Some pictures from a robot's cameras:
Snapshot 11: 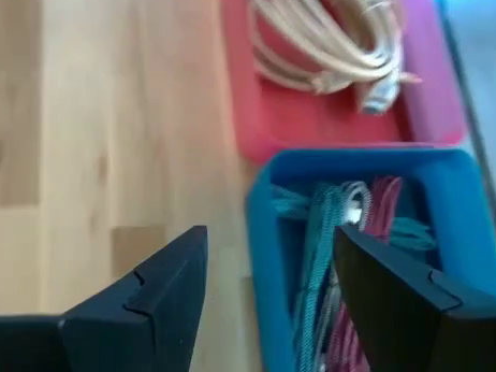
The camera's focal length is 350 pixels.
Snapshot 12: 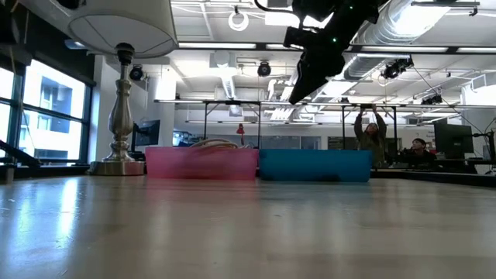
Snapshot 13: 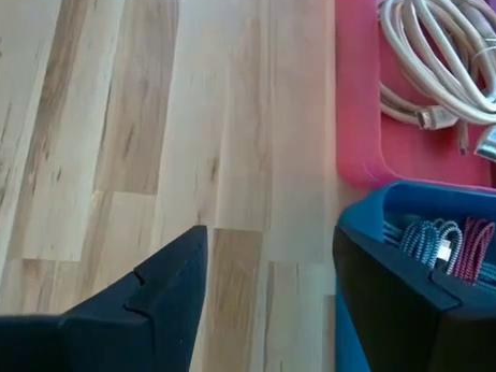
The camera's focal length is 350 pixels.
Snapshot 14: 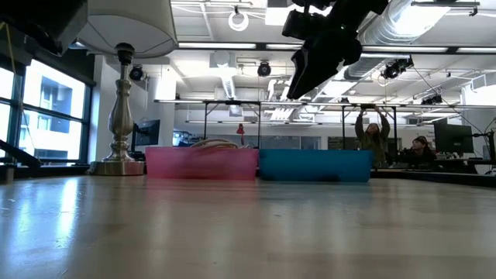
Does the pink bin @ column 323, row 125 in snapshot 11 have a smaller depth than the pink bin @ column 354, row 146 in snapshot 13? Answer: no
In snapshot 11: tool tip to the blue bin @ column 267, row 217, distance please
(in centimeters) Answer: 11.6
